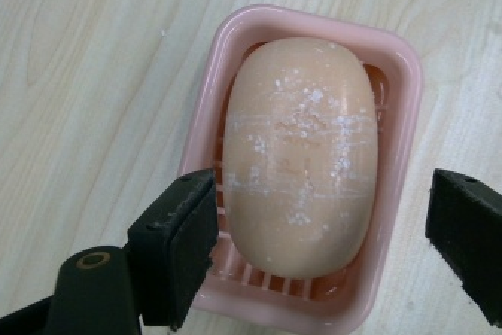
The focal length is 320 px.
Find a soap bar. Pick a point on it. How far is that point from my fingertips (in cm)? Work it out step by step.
Where the fingertips would meet: pixel (322, 191), depth ≈ 11.4 cm
Soap bar: pixel (300, 151), depth ≈ 11.0 cm
Ahead = object depth − fingertip depth = 11.0 − 11.4 = -0.4 cm
Right of the fingertips ≈ -0.8 cm
Down from the fingertips ≈ -1.4 cm
Total distance = √(ahead² + right² + down²) = √((-0.4)² + (-0.8)² + (-1.4)²) = 1.7 cm
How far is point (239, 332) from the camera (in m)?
0.154
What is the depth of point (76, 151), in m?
0.159
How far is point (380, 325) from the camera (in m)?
0.153
